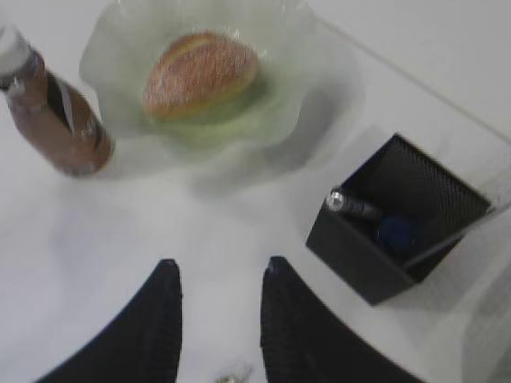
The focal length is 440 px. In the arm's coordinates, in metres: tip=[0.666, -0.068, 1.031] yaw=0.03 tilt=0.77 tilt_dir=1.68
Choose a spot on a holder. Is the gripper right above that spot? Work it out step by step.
Holder: pixel (398, 216)
Where the gripper would land: (237, 310)
Offset right in the image ~ 0.128 m
Offset up in the image ~ 0.069 m
Image right, in the arm's axes = (cos(yaw), sin(yaw)) = (cos(0.03), sin(0.03)) = (1.000, 0.030)
Image up, in the arm's axes = (-sin(yaw), cos(yaw)) = (-0.030, 1.000)
Move = offset right * image right + offset up * image up = 0.128 * (1.000, 0.030) + 0.069 * (-0.030, 1.000) = (0.126, 0.073) m
Goal = tip + move = (0.666, -0.068) + (0.126, 0.073) = (0.792, 0.005) m
Length of the move = sqrt(0.126**2 + 0.073**2) = 0.146 m
Lined up (within 0.02 m)? 0.146 >= 0.02, so no
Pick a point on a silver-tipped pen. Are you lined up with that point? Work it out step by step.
Silver-tipped pen: pixel (353, 204)
Where the gripper would land: (237, 310)
Offset right in the image ~ 0.076 m
Offset up in the image ~ 0.059 m
Image right, in the arm's axes = (cos(yaw), sin(yaw)) = (cos(0.03), sin(0.03)) = (1.000, 0.030)
Image up, in the arm's axes = (-sin(yaw), cos(yaw)) = (-0.030, 1.000)
Move = offset right * image right + offset up * image up = 0.076 * (1.000, 0.030) + 0.059 * (-0.030, 1.000) = (0.074, 0.061) m
Goal = tip + move = (0.666, -0.068) + (0.074, 0.061) = (0.740, -0.007) m
Length of the move = sqrt(0.074**2 + 0.061**2) = 0.096 m
Lined up (within 0.02 m)? 0.096 >= 0.02, so no
